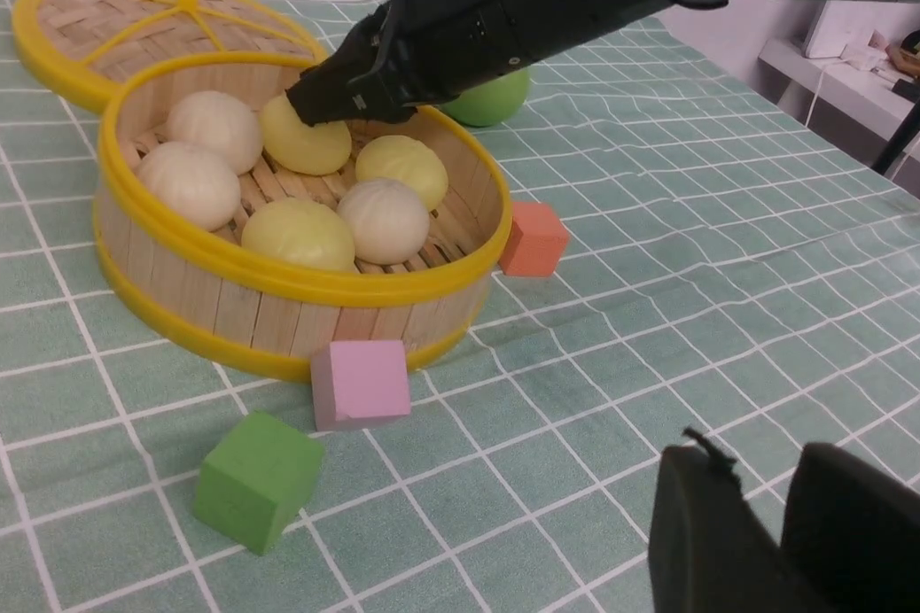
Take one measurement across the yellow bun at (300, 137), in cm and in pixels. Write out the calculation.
Physical size ≈ 5.6 cm
Endpoints: (259, 118), (347, 160)
Size in pixels = √((347 - 259)² + (160 - 118)²) = 98 px
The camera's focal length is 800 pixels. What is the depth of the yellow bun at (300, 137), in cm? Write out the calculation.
Depth = focal length × physical size / size in pixels = 800 × 5.6 / 98 = 45.7 cm
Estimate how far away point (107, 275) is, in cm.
40.0
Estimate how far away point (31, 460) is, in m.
0.316
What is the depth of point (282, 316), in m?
0.363
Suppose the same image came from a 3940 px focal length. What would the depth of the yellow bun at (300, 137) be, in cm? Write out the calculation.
Depth = focal length × physical size / size in pixels = 3940 × 5.6 / 98 = 225.1 cm
